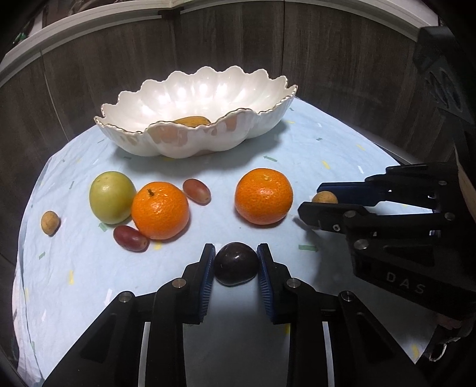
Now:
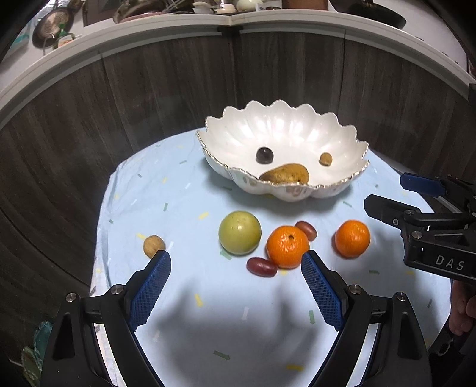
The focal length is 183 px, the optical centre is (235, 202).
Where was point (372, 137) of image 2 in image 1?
[323, 100]
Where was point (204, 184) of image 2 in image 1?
[109, 157]
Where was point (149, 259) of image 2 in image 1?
[47, 237]
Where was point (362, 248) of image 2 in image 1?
[276, 207]
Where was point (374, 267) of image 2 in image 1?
[311, 240]
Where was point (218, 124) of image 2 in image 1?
[131, 97]
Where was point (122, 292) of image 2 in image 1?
on the gripper
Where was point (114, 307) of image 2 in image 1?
on the gripper
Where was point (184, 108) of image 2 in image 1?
hidden
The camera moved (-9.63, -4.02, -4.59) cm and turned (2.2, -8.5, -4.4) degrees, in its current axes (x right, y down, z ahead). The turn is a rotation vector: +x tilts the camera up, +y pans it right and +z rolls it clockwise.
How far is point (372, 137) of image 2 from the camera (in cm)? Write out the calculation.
Match in image 1: (323, 100)
Lens distortion: too large to triangulate
Depth ≈ 39.6 cm
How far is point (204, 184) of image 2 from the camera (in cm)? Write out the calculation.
Match in image 1: (109, 157)
Lens distortion: too large to triangulate
Depth ≈ 28.7 cm
